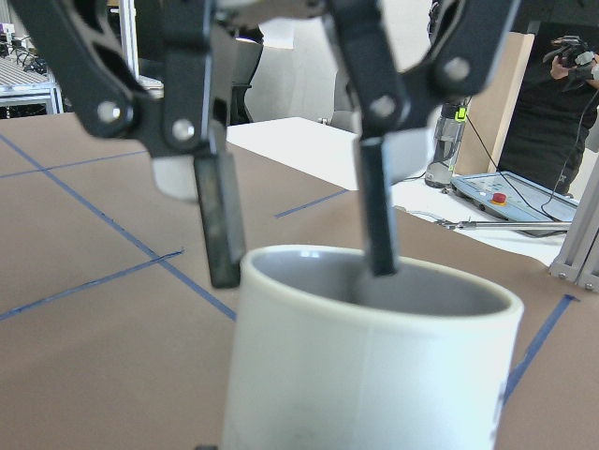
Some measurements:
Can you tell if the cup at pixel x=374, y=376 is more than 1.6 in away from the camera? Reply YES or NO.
YES

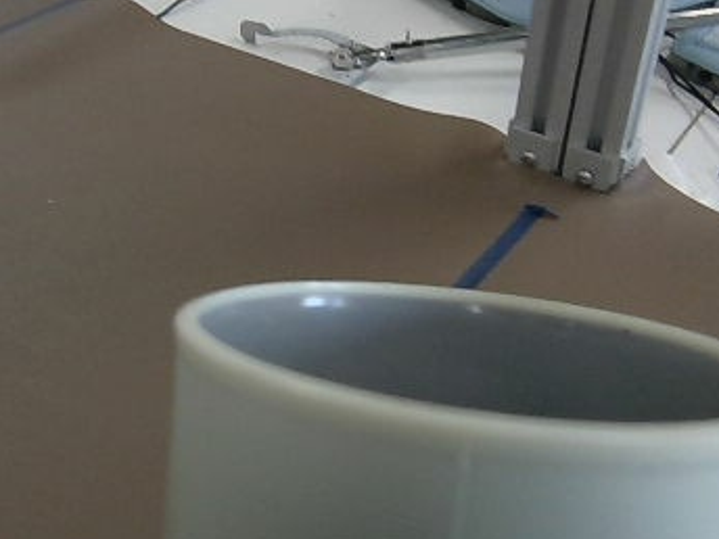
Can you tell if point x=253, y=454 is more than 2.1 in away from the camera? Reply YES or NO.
YES

